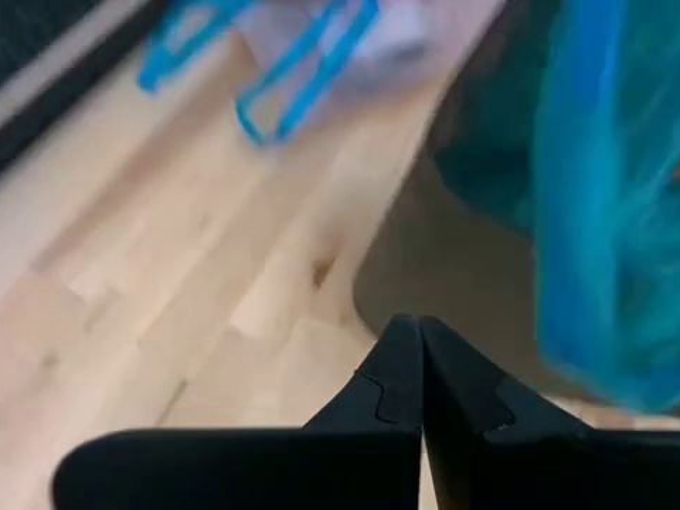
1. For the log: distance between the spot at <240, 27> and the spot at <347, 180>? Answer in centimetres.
It's about 15.9 centimetres.
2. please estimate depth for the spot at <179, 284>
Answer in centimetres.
Approximately 34.5 centimetres.
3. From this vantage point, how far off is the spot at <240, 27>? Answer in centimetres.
Somewhere near 40.1 centimetres.
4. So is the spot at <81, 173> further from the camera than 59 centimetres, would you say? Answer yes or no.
No.
